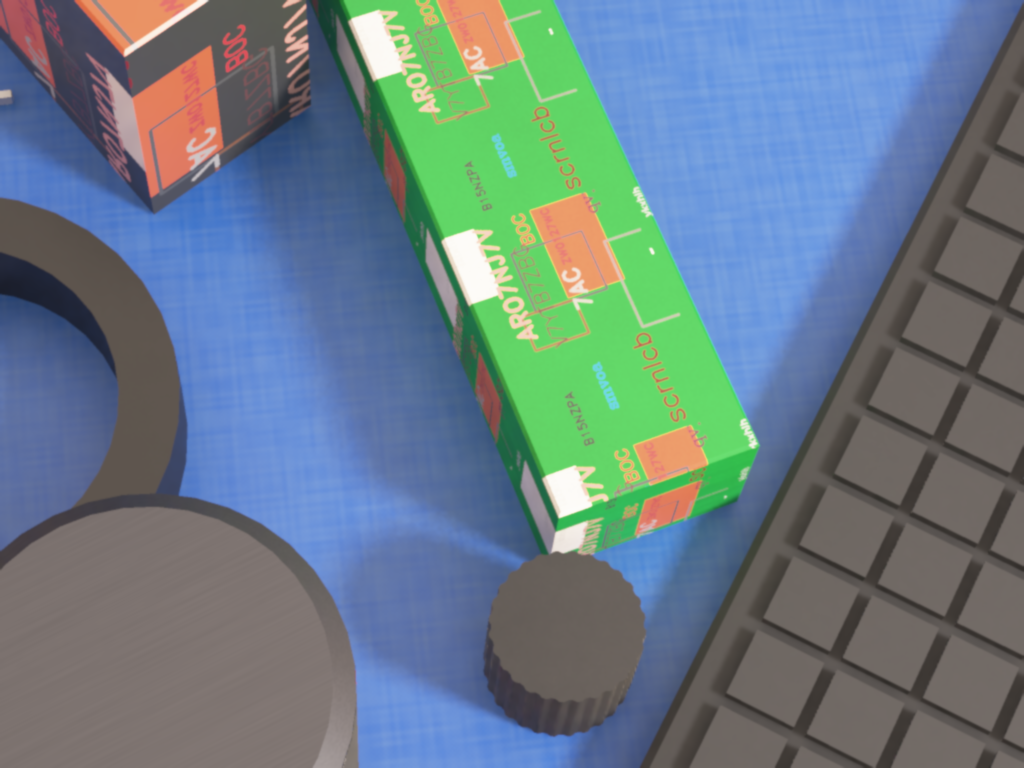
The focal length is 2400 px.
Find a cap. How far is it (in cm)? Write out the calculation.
Position in the image: (563, 643)
Endpoints: (546, 733), (581, 555)
Size in the image = √((581 - 546)² + (733 - 555)²) = 181 px
True size ≈ 4.1 cm
Distance = focal length × true size / size in the image = 2400 × 4.1 / 181 = 54.4 cm
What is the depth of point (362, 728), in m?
0.524
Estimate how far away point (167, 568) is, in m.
0.421
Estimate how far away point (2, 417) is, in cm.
54.7
